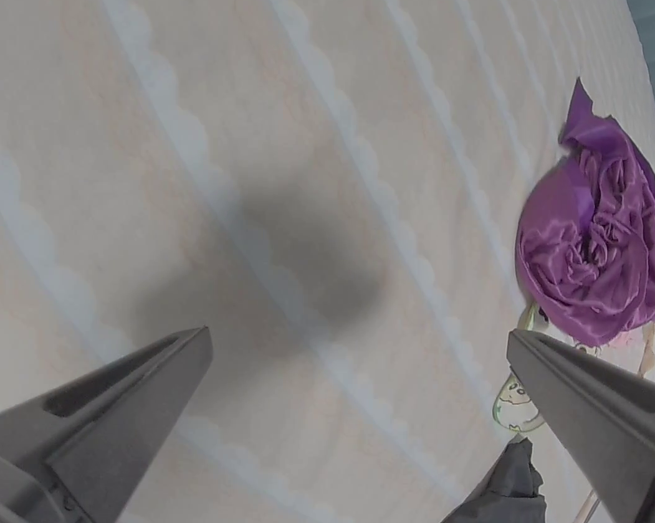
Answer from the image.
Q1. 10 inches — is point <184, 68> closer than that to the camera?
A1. Yes

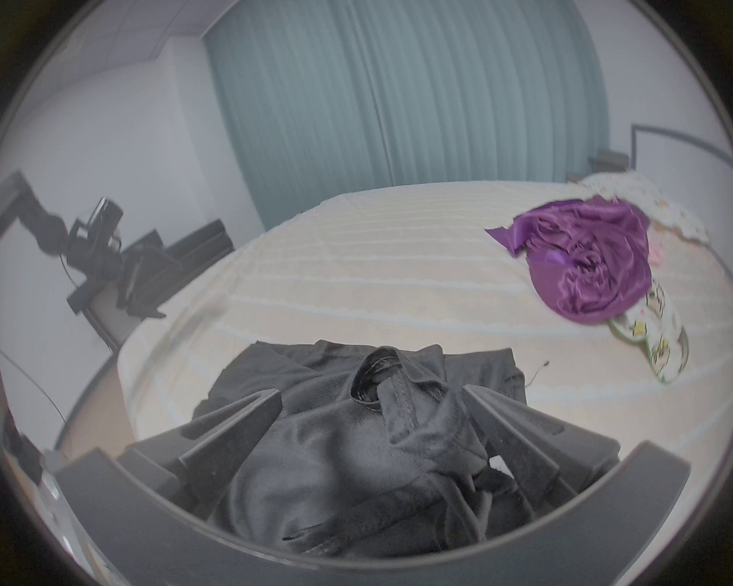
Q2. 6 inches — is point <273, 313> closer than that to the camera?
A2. No

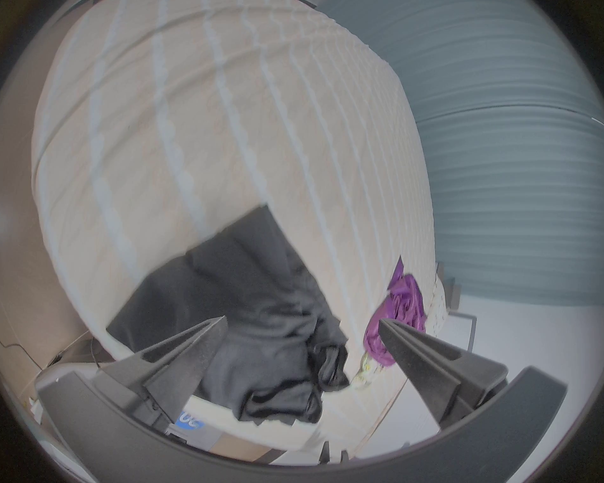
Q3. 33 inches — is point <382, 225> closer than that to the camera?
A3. Yes

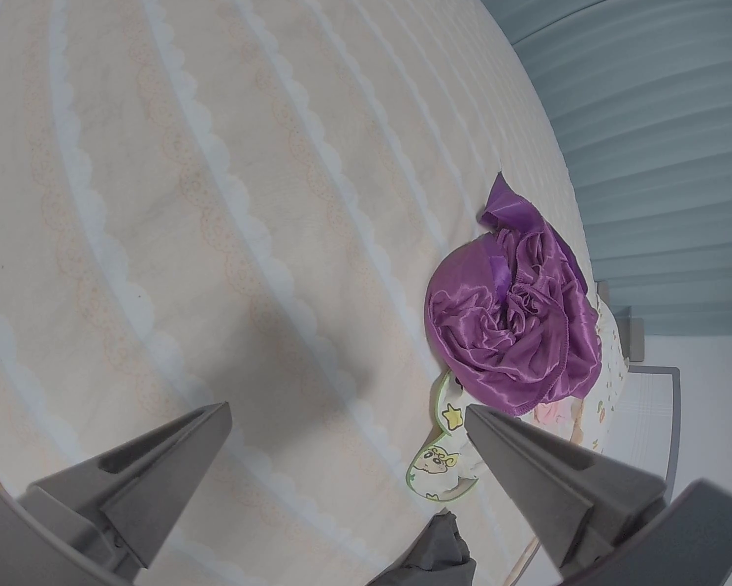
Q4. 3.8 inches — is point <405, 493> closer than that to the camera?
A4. No

